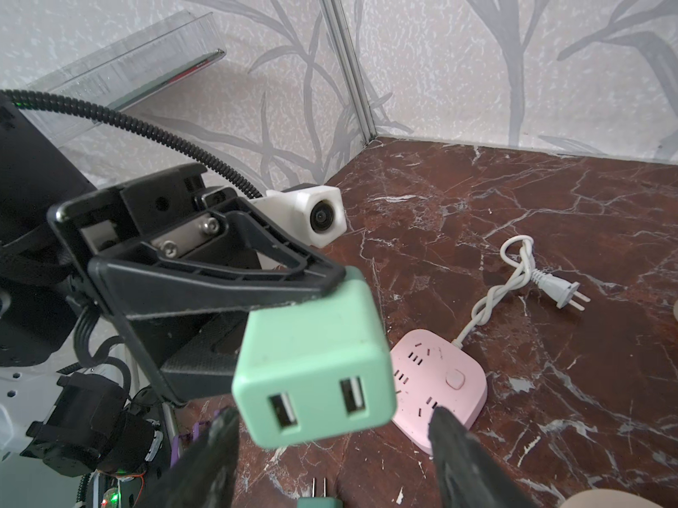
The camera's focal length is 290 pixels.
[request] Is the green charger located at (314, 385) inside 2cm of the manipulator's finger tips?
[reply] No.
